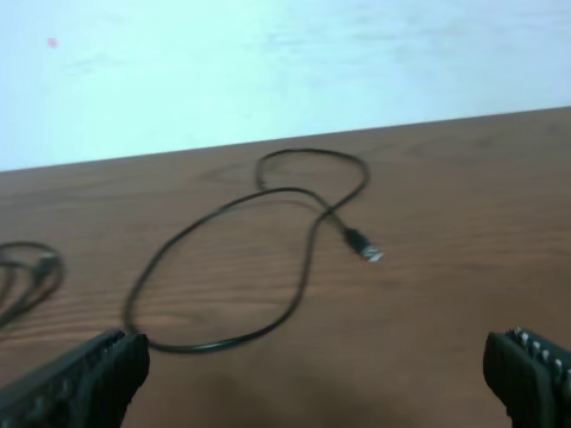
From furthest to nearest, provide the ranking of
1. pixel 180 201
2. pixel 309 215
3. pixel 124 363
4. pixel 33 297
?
pixel 180 201
pixel 309 215
pixel 33 297
pixel 124 363

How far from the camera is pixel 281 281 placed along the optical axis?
0.35 metres

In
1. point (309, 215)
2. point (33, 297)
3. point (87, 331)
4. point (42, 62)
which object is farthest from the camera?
point (42, 62)

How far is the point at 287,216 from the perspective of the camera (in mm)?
436

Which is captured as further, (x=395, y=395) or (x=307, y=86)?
(x=307, y=86)

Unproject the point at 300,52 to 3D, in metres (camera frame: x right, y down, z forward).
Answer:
(0.022, -0.229, 0.549)

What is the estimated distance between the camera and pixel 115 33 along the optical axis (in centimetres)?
51.2

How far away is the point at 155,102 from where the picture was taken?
1.844 feet

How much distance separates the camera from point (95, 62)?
0.53 m

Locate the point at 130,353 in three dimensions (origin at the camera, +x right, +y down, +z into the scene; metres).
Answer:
(-0.037, 0.034, 0.096)

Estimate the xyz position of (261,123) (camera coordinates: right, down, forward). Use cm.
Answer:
(-3.6, -13.9, 59.6)

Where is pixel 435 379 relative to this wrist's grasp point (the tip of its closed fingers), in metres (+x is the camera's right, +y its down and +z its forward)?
(0.096, 0.080, 0.161)

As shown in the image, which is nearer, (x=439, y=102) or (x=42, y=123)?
(x=42, y=123)

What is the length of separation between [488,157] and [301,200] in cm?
27.4

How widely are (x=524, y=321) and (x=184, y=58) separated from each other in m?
0.50

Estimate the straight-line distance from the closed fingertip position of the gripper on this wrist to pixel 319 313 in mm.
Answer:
227

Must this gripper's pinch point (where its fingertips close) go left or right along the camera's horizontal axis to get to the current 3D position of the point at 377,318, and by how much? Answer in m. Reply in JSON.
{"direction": "right", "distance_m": 0.068}

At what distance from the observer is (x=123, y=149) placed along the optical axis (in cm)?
59.2

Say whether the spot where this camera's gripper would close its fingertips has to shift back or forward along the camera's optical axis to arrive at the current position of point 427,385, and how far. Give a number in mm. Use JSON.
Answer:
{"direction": "forward", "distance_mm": 158}

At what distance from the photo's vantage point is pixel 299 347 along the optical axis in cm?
29.0

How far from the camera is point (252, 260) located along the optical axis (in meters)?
0.38

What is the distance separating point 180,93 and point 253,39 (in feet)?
0.42

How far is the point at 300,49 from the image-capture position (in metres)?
0.55

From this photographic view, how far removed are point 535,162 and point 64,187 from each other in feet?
2.08

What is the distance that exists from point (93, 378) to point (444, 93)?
646mm

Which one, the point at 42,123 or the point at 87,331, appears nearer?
the point at 87,331

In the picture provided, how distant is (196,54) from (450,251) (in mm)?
414
